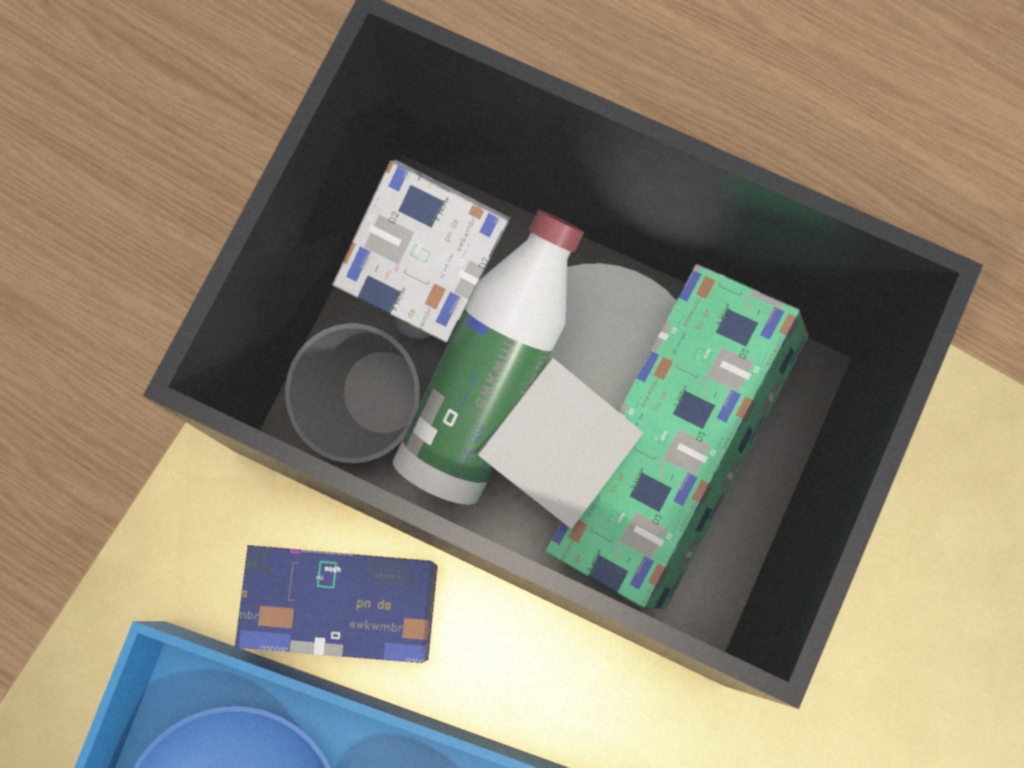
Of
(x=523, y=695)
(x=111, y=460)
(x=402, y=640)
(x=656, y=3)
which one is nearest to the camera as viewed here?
(x=402, y=640)

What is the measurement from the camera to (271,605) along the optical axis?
779mm

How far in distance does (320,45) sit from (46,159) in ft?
1.331

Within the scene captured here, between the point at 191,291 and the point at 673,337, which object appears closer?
the point at 673,337

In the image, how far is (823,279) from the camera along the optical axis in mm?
765

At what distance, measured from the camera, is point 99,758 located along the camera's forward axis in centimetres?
78.3

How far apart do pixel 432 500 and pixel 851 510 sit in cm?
31.1

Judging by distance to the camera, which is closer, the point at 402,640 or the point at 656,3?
the point at 402,640

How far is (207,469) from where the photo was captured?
868 mm

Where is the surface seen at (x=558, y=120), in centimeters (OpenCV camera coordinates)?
(2.7, -15.5, 71.9)

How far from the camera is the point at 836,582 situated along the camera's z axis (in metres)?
0.635

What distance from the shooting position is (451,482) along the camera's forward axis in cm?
72.6

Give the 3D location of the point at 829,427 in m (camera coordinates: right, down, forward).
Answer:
(0.218, 0.030, 0.839)

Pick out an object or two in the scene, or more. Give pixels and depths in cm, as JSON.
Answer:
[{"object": "bottle", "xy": [489, 363], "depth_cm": 70.9}]

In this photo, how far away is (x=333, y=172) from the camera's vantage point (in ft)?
2.516

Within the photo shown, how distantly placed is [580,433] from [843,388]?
227mm

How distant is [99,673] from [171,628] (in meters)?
0.074

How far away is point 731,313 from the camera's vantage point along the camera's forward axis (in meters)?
0.751
